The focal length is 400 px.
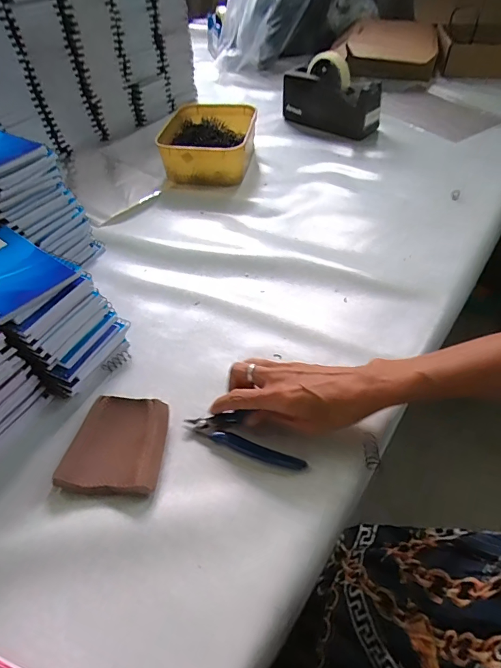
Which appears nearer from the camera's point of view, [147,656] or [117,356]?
[147,656]

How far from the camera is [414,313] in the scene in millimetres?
480

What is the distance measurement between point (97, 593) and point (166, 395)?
0.178m

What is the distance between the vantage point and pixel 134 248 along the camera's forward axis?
608 mm

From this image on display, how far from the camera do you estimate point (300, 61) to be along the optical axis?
116.3 cm

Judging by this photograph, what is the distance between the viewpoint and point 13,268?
1.288 ft

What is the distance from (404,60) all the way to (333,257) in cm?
75.2

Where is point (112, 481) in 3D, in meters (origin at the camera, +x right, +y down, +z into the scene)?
(-0.118, 0.126, 0.344)

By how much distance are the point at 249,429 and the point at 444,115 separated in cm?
91.2

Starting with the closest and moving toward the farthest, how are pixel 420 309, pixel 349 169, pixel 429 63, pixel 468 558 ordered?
1. pixel 468 558
2. pixel 420 309
3. pixel 349 169
4. pixel 429 63

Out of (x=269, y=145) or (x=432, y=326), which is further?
(x=269, y=145)

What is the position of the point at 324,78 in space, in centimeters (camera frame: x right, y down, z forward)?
(15.1, -52.1, 82.0)

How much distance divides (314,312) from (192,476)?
248mm

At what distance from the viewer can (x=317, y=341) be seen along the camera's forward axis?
462 millimetres

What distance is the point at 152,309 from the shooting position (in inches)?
20.21

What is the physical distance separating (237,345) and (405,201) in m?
0.413

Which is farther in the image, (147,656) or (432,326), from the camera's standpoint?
(432,326)

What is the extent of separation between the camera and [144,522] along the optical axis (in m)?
0.331

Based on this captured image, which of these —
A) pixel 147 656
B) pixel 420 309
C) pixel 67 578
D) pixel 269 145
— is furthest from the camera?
pixel 269 145

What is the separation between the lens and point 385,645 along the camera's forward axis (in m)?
0.410

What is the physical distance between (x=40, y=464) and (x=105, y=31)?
2.710ft

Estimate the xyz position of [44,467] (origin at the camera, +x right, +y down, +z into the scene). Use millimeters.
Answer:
(-196, 126, 381)

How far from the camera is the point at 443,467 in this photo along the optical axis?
55.00 inches
